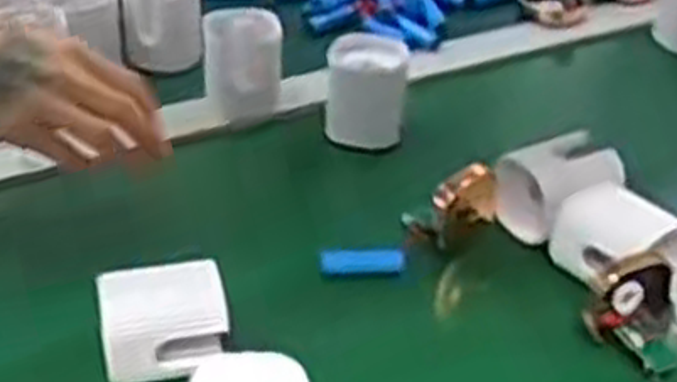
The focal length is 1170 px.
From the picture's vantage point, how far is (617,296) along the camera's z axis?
672 millimetres

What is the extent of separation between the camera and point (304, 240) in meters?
0.902

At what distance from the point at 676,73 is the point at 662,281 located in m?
0.425

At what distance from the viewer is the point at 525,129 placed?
3.652 ft

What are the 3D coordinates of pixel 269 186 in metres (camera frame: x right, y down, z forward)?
(-0.051, -0.003, 0.865)

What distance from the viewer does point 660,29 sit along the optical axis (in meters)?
1.051

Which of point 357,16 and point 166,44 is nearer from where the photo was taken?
point 166,44

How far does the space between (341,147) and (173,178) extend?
0.127m

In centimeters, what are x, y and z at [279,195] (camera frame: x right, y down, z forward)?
(-4.4, 0.3, 87.1)

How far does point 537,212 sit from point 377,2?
0.357 m

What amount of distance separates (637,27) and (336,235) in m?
0.367

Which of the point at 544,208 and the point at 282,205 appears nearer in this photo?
the point at 544,208

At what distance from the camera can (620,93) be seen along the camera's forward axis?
1.076 meters

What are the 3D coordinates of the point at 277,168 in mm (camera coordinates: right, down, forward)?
(-45, -17, 866)

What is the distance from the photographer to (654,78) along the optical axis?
3.469 feet

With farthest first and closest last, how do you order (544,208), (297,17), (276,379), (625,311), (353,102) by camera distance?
(297,17), (353,102), (544,208), (625,311), (276,379)

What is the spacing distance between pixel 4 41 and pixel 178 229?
0.222 meters

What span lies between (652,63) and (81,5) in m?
0.507

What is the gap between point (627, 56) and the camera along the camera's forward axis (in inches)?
42.26

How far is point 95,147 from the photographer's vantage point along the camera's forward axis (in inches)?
28.08

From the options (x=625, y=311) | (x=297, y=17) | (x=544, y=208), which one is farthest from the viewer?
(x=297, y=17)

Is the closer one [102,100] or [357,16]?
[102,100]

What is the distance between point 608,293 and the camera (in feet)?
2.149
